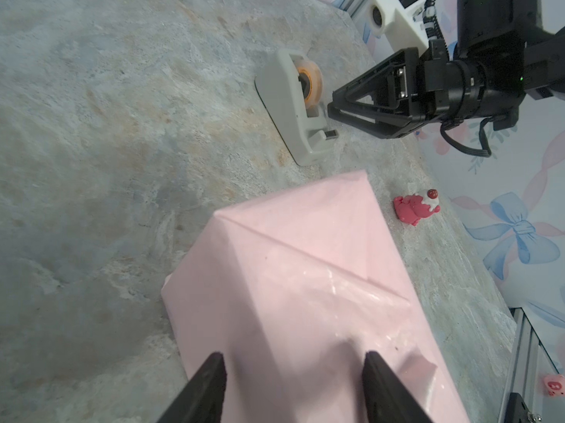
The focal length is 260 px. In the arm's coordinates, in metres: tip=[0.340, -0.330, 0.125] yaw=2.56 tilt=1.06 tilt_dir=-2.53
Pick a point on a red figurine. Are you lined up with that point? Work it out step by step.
Red figurine: at (413, 208)
Where the gripper would land if lowered straight down: (297, 360)
Gap right in the image ≈ 0.261 m
Gap up in the image ≈ 0.179 m
Image right, in the arm's axes = (cos(yaw), sin(yaw)) = (cos(2.56), sin(2.56)) = (-0.836, 0.549)
Image up, in the arm's axes = (-sin(yaw), cos(yaw)) = (-0.549, -0.836)
Move = gap right × image right + gap up × image up = 0.261 × (-0.836, 0.549) + 0.179 × (-0.549, -0.836) = (-0.316, -0.006) m
Target = tip + move = (0.340, -0.330) + (-0.316, -0.006) = (0.024, -0.336) m
Length of the move = √((-0.316)² + (-0.006)²) = 0.316 m
Lined up (within 0.02 m)? 0.316 ≥ 0.02, so no
